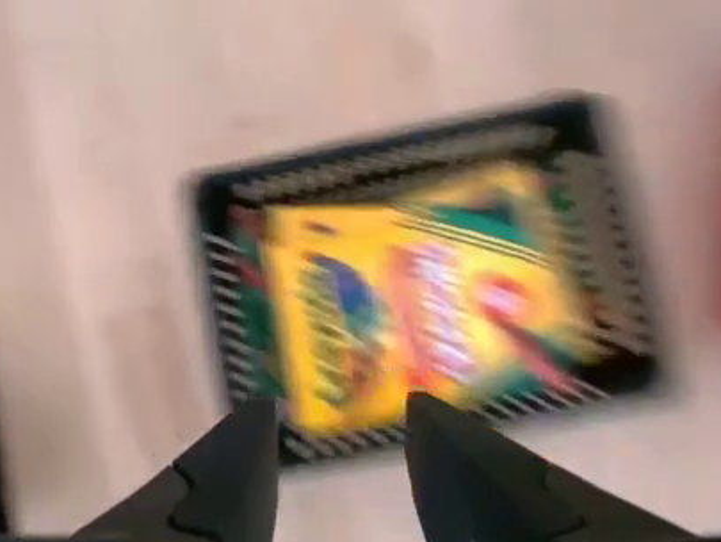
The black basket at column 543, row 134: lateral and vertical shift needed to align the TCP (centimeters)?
right: 8.2 and up: 4.4
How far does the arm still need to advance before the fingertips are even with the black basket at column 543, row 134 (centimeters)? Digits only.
13.0
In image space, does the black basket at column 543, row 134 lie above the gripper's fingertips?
yes
